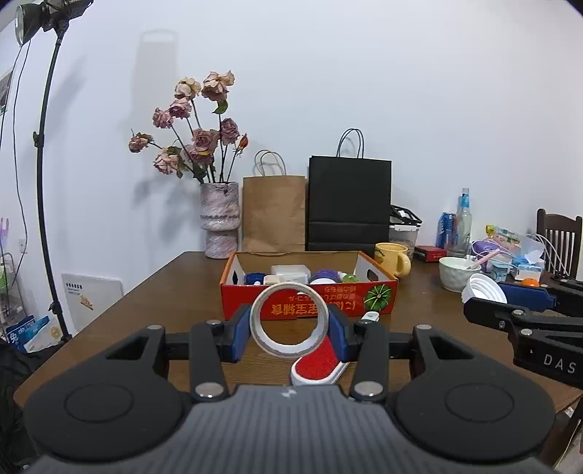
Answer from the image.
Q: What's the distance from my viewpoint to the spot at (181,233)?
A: 95.7 cm
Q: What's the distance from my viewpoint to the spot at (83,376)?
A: 5.1 cm
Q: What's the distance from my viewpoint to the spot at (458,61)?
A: 76.4 cm
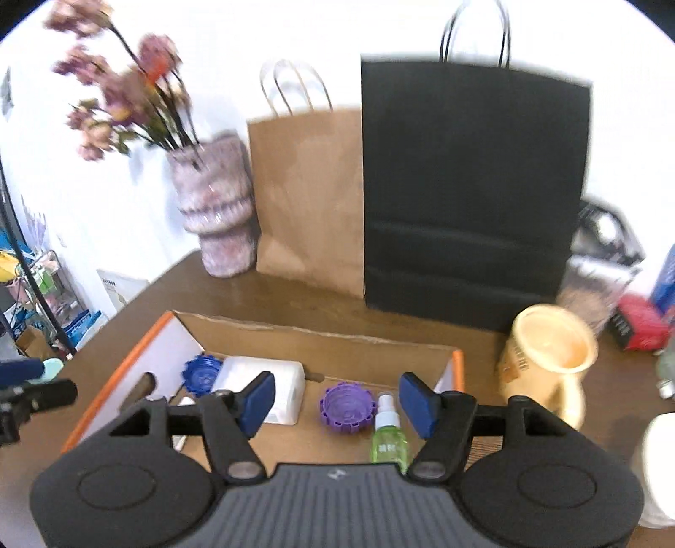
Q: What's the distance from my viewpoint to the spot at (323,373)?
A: 33.5 cm
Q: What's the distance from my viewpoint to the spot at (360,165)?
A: 37.4 cm
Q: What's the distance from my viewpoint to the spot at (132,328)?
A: 44.4 cm
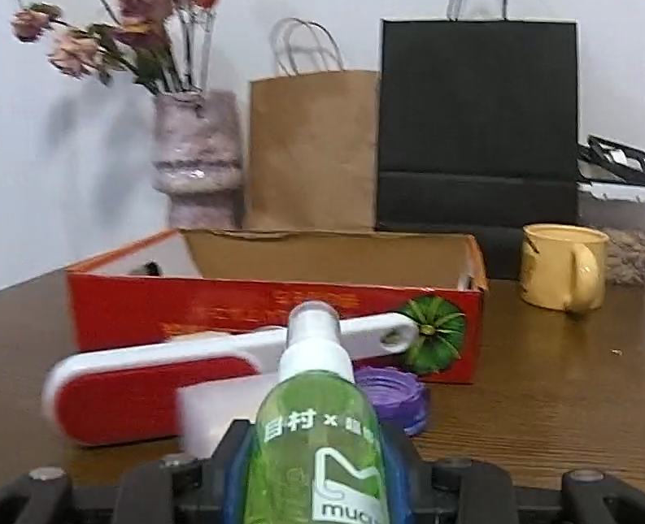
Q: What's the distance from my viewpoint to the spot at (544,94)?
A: 67.9 cm
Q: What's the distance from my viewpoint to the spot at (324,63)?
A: 87.2 cm
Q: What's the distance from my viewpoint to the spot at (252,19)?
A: 89.3 cm
